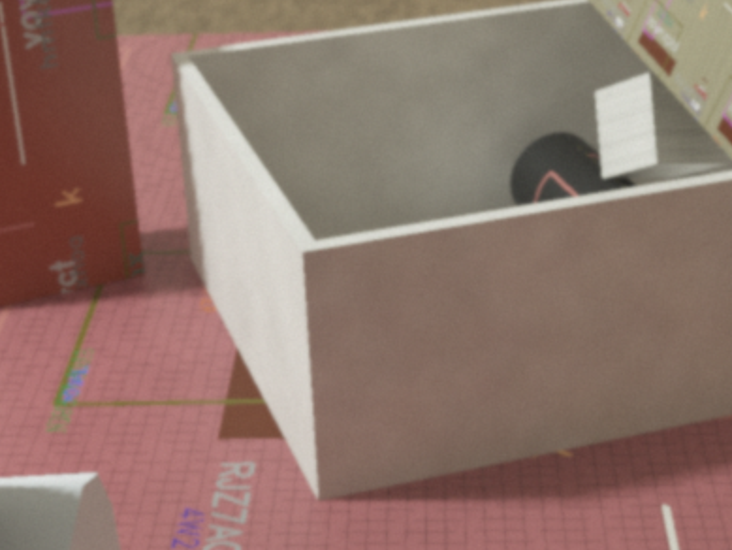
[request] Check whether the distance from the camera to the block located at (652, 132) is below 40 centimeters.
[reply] No
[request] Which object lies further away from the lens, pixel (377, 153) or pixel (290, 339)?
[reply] Pixel (377, 153)
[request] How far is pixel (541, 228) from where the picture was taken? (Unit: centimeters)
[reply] 71.8 centimeters
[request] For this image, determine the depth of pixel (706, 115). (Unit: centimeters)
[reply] 81.0 centimeters
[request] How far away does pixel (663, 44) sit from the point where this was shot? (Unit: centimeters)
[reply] 85.1 centimeters
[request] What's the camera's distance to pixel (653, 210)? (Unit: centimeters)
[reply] 73.1 centimeters
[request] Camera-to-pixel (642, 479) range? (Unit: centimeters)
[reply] 74.7 centimeters
